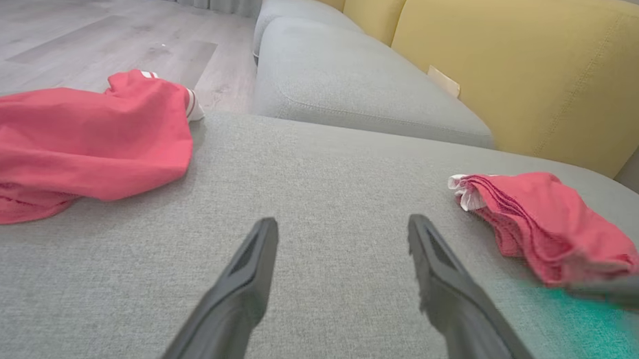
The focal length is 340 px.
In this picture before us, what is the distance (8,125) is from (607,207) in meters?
0.659

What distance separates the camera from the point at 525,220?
26.2cm

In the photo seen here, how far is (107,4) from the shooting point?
8.679ft

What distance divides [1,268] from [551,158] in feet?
3.001

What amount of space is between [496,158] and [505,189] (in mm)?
245

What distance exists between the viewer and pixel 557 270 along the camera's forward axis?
0.257 meters

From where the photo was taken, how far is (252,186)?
306 millimetres

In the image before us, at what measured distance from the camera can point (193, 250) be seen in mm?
234

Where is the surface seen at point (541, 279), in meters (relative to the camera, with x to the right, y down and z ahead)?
(0.182, 0.082, 0.257)

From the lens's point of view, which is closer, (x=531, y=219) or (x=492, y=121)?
(x=531, y=219)

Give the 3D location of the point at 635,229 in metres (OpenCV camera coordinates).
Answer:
(0.420, 0.066, 0.404)

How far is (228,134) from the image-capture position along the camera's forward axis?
15.28 inches

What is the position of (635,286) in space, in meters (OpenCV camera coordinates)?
(0.210, 0.071, 0.200)

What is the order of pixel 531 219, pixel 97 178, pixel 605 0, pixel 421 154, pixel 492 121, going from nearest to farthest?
pixel 97 178
pixel 531 219
pixel 421 154
pixel 605 0
pixel 492 121

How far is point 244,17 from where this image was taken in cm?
347.2

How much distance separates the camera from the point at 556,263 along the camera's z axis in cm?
25.3

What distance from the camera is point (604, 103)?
2.207 ft

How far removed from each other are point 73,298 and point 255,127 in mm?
283

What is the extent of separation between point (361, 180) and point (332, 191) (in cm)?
4.4

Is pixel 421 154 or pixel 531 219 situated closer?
pixel 531 219

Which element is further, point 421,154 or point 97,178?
point 421,154

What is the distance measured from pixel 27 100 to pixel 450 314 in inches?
11.61

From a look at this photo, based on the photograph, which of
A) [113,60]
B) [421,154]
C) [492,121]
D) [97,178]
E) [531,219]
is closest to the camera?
[97,178]
